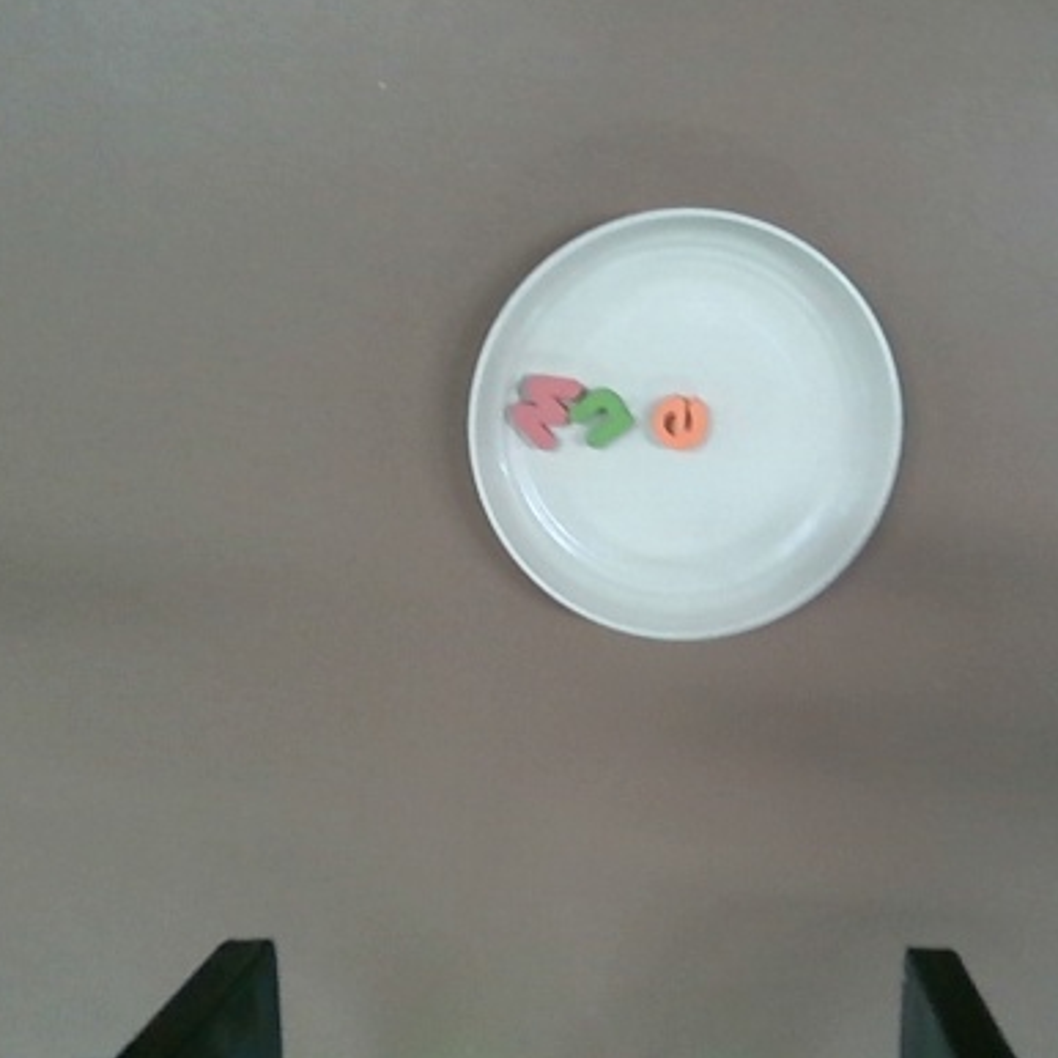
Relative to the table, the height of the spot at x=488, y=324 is 0.000 meters.
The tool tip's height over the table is 0.369 meters.
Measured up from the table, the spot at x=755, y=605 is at 0.016 meters.
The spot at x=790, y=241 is 0.024 meters above the table.
